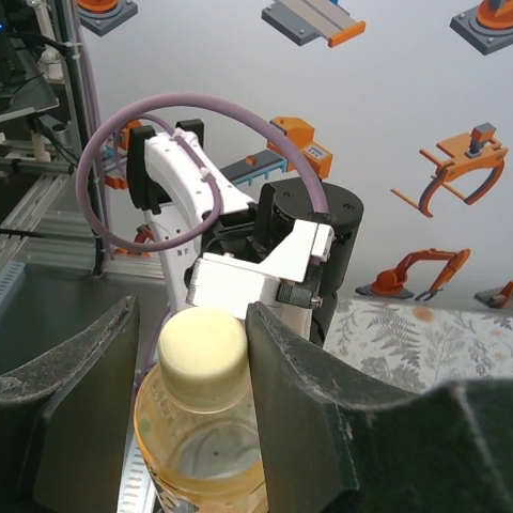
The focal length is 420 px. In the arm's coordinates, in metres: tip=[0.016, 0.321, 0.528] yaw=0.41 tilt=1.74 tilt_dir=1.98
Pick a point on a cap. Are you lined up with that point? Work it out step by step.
Cap: at (204, 358)
Going straight down, the gripper lands at: (191, 308)
Error right in the picture: about 0.004 m
Error up in the picture: about -0.024 m
Picture right, in the arm's axes = (cos(yaw), sin(yaw)) = (cos(0.41), sin(0.41)) = (0.917, 0.399)
Picture up, in the arm's axes = (-sin(yaw), cos(yaw)) = (-0.399, 0.917)
Move = error right * picture right + error up * picture up = 0.004 * (0.917, 0.399) + (-0.024) * (-0.399, 0.917) = (0.013, -0.020) m
Goal = tip + move = (0.016, 0.321) + (0.013, -0.020) = (0.029, 0.301) m
Length of the move = sqrt(0.013^2 + (-0.020)^2) = 0.024 m
Lined up (within 0.02 m)? 0.024 >= 0.02, so no
